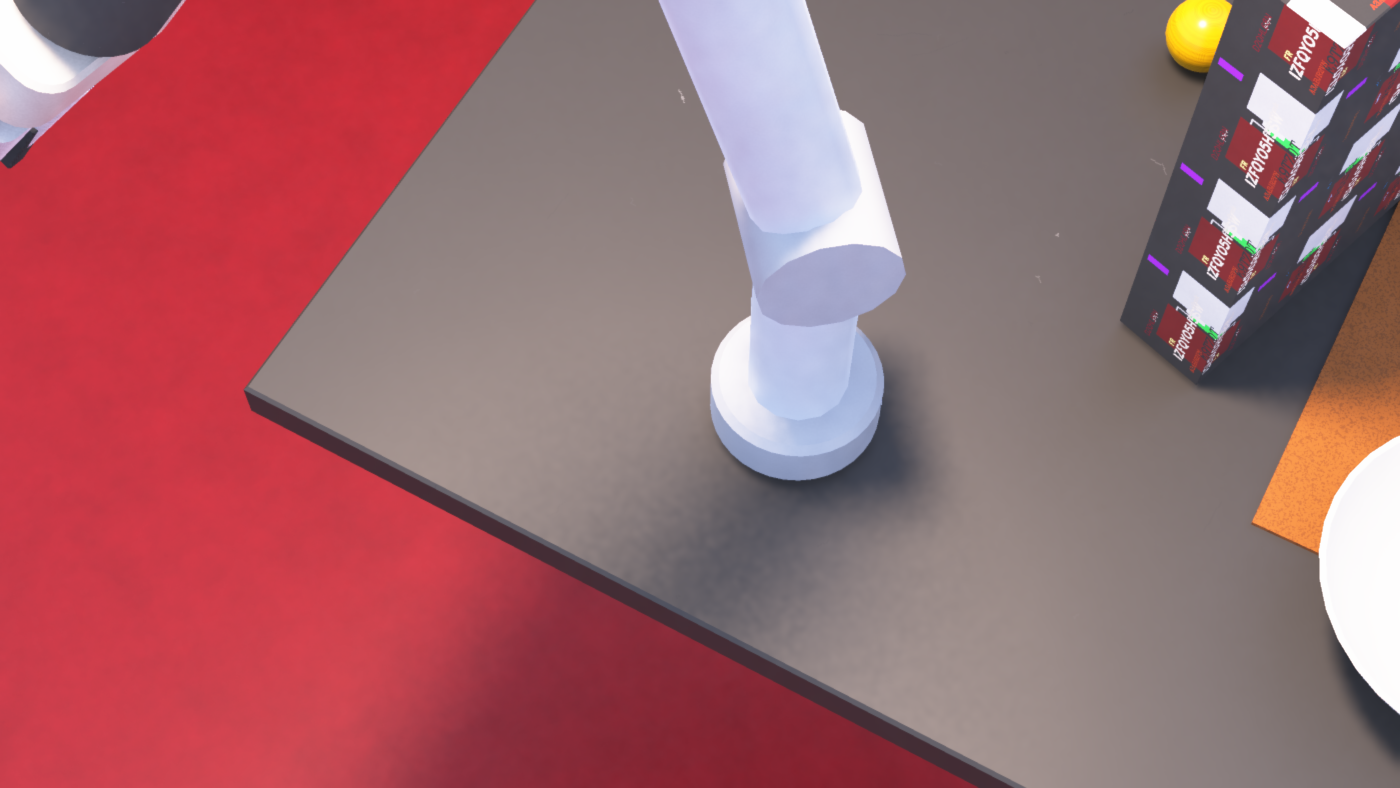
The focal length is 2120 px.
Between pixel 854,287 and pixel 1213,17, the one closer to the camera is pixel 854,287.
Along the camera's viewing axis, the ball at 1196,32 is 117.8 centimetres out.
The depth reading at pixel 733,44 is 78.4 centimetres.
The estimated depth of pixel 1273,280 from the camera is 107.0 centimetres.
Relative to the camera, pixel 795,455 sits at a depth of 105.7 centimetres.
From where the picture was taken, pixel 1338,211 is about 107.0 centimetres away.
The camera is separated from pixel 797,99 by 82.8 centimetres.
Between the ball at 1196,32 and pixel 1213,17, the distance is 1.2 centimetres.
